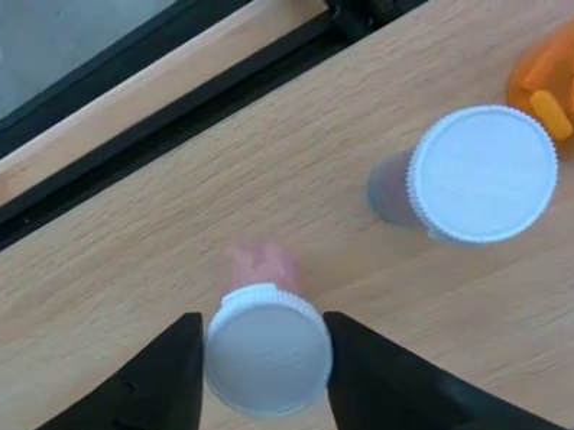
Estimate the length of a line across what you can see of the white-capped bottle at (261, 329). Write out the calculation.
Physical span: about 2.3 cm
Edge pixels: (207, 329), (326, 329)
Apparent span = 326 - 207 = 119 px
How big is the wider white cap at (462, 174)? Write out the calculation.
Physical span: about 2.8 cm
Edge pixels: (407, 174), (557, 174)
Apparent span = 557 - 407 = 150 px
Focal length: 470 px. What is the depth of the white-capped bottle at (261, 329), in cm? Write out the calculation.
Distance from the camera = focal length * physical span / apparent span = 470 * 2.3 / 119 = 9.1 cm
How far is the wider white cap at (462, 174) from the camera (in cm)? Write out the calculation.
Distance from the camera = focal length * physical span / apparent span = 470 * 2.8 / 150 = 8.8 cm
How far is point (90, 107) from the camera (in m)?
0.203
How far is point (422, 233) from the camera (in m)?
0.152
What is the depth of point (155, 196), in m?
0.161
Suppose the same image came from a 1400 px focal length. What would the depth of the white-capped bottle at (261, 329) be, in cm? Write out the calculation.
Distance from the camera = focal length * physical span / apparent span = 1400 * 2.3 / 119 = 27.1 cm
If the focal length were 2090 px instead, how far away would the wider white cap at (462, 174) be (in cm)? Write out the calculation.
Distance from the camera = focal length * physical span / apparent span = 2090 * 2.8 / 150 = 39.0 cm
